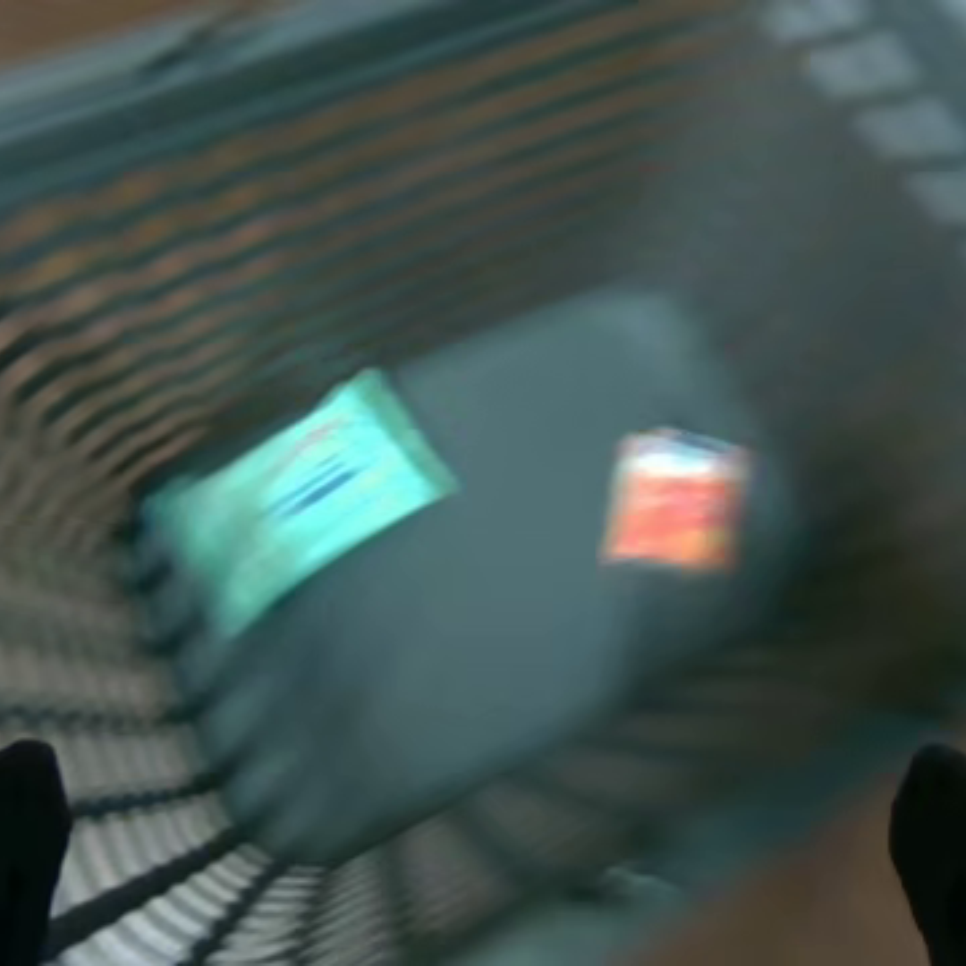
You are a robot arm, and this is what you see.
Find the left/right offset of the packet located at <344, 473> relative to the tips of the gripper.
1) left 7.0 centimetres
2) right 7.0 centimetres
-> 1)
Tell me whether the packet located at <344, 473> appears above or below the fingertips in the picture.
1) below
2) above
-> 2)
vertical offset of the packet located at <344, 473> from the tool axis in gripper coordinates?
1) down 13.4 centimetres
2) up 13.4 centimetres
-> 1)
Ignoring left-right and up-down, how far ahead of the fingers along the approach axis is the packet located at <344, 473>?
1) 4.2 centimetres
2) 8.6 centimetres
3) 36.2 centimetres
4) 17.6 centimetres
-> 3)
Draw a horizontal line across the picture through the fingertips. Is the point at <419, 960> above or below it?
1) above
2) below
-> 2)
